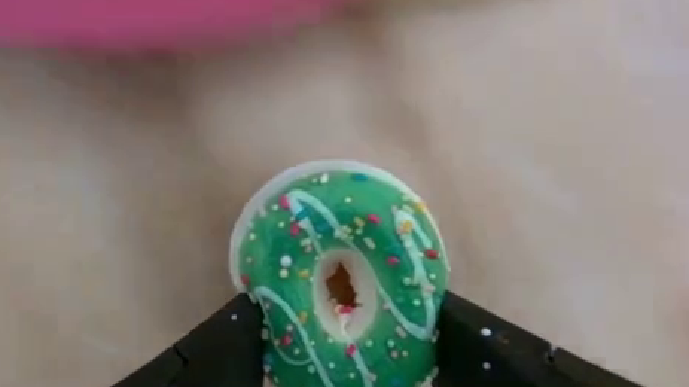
Estimate the distance that separates the surface at (548, 207) and the surface at (146, 277). In inches, please. -> 3.7 inches
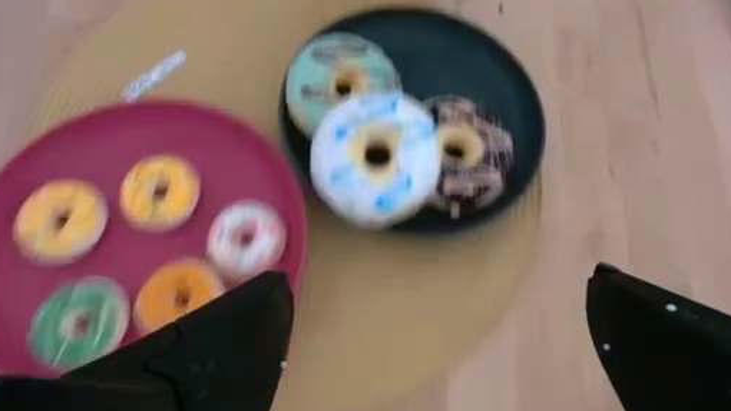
Estimate the distance that separates the surface at (10, 297) and the surface at (440, 83). In inches, please. -> 13.0 inches
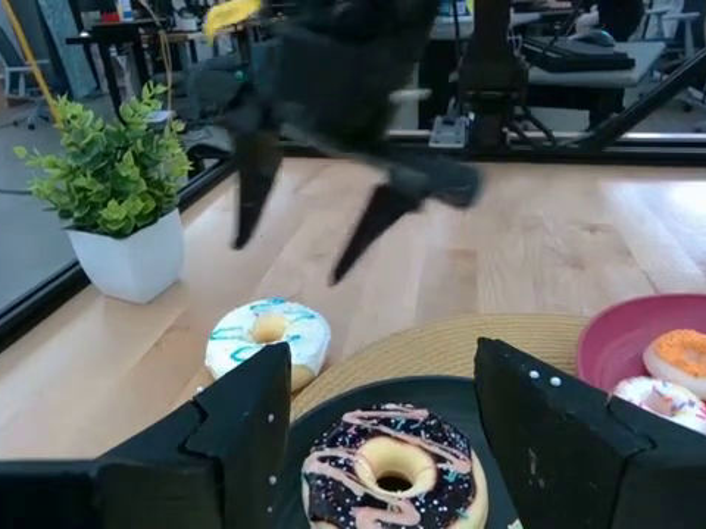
Estimate the distance that separates the surface at (697, 350) and the surface at (499, 221). In inches, please. -> 10.4 inches
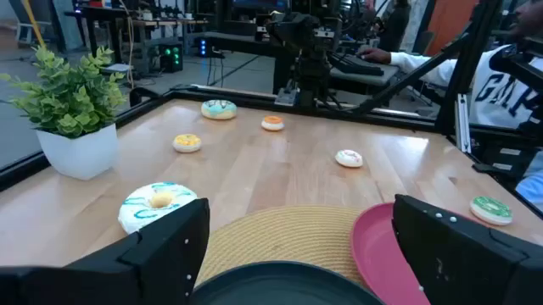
Estimate the distance that separates the surface at (208, 189) and the surface at (436, 289). In inches, please. -> 13.6 inches
